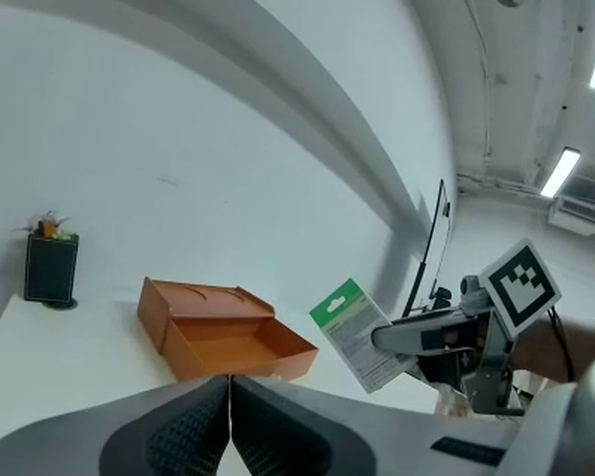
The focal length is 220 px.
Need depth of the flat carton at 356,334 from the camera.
About 265 mm.
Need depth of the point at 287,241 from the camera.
About 927 mm.
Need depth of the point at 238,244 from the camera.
About 729 mm.
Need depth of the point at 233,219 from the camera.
About 701 mm.
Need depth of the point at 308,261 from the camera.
About 1068 mm.
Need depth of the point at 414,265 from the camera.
About 3070 mm.
